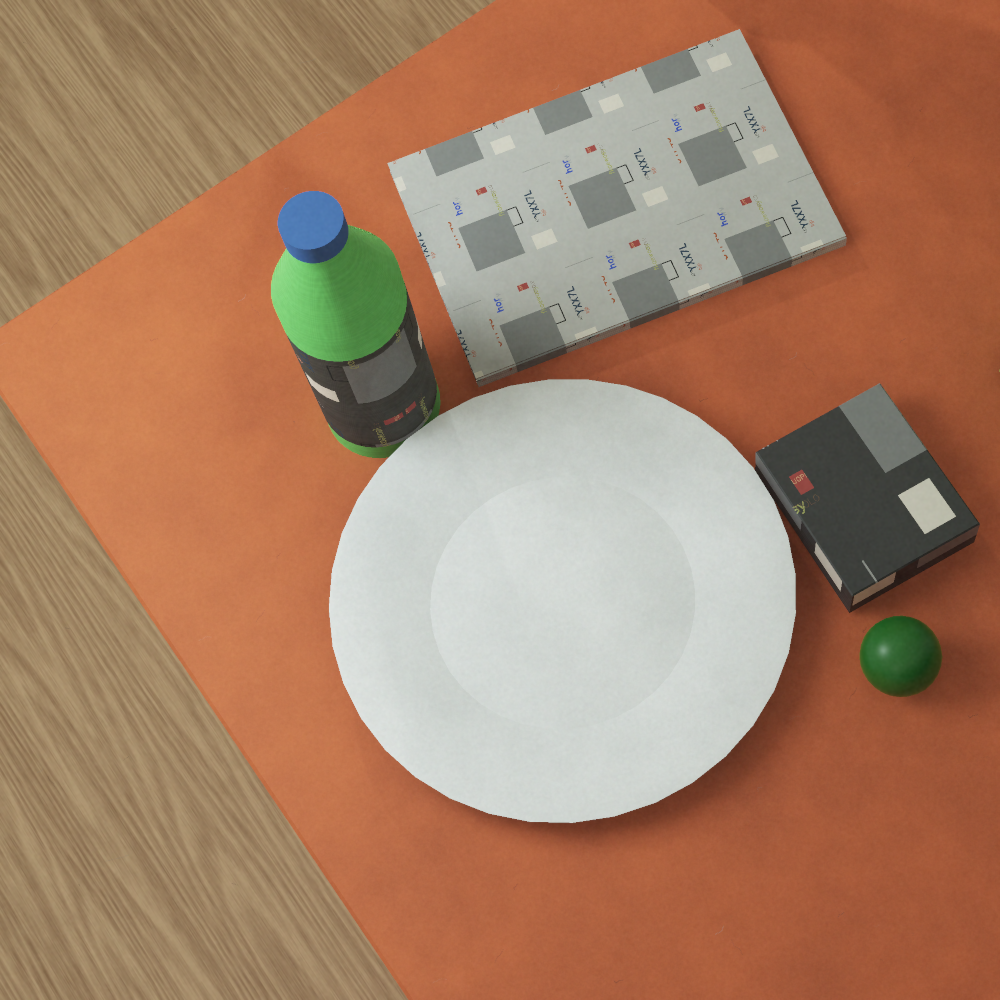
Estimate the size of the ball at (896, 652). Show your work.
True size ≈ 3.9 cm
Opposite edges: (871, 627), (929, 685)
Size in pixels = sqrt((929 - 871)^2 + (685 - 627)^2) = 82 px
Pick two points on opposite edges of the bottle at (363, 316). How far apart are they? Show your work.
True size ≈ 6.1 cm
Opposite edges: (293, 348), (408, 296)
Size in pixels = sqrt((408 - 293)^2 + (348 - 296)^2) = 126 px
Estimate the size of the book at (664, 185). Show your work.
True size ≈ 21.4 cm
Opposite edges: (433, 275), (793, 136)
Size in pixels = sqrt((793 - 433)^2 + (275 - 136)^2) = 386 px
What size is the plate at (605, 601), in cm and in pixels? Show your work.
True size ≈ 23.7 cm
Opposite edges: (329, 601), (795, 601)
Size in pixels = 795 - 329 = 466 px
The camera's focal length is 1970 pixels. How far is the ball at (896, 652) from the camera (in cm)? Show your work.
Depth = focal length * true size / size in pixels = 1970 * 3.9 / 82 = 93.7 cm
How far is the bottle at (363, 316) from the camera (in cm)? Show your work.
Depth = focal length * true size / size in pixels = 1970 * 6.1 / 126 = 95.4 cm
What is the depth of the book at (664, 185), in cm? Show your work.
Depth = focal length * true size / size in pixels = 1970 * 21.4 / 386 = 109.2 cm
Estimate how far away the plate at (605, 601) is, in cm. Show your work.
Depth = focal length * true size / size in pixels = 1970 * 23.7 / 466 = 100.2 cm
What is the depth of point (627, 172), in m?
1.094
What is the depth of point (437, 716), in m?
0.989
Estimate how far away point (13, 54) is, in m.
2.201
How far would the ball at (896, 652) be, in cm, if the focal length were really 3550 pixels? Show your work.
Depth = focal length * true size / size in pixels = 3550 * 3.9 / 82 = 168.8 cm
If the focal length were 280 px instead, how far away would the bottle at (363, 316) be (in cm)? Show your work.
Depth = focal length * true size / size in pixels = 280 * 6.1 / 126 = 13.6 cm
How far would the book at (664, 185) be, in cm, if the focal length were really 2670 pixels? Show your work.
Depth = focal length * true size / size in pixels = 2670 * 21.4 / 386 = 148.0 cm
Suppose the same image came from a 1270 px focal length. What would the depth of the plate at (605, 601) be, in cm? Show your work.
Depth = focal length * true size / size in pixels = 1270 * 23.7 / 466 = 64.6 cm
